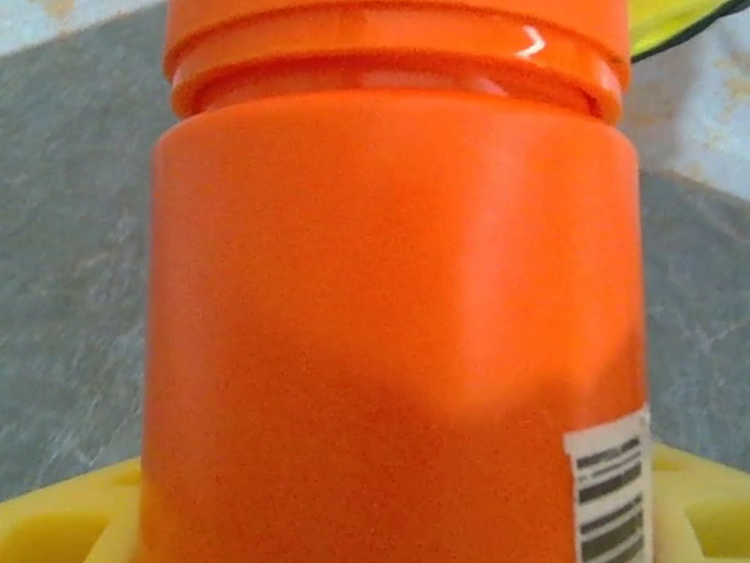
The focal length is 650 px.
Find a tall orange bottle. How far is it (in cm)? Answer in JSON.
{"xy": [395, 423], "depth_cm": 4.8}
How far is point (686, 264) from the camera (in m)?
0.493
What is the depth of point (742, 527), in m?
0.065
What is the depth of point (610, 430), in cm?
5.4
